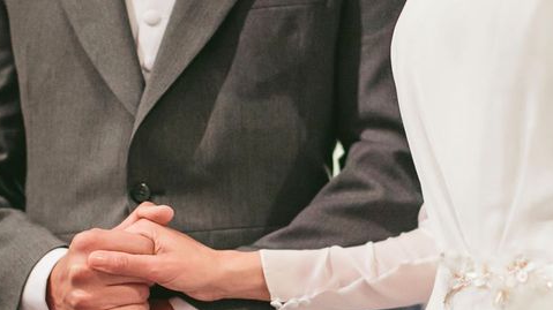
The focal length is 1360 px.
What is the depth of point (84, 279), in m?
1.586
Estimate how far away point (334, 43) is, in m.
1.682
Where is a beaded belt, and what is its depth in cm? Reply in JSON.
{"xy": [494, 278], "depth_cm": 138.0}
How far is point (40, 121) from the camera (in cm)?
171.1
